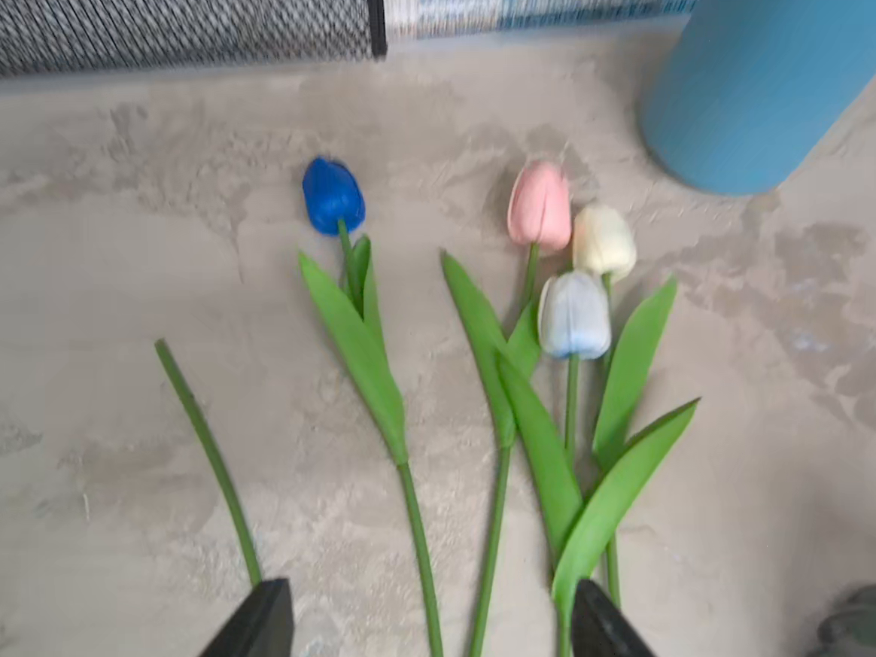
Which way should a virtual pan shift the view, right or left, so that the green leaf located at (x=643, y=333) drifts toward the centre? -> right
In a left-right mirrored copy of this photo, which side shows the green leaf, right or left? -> left
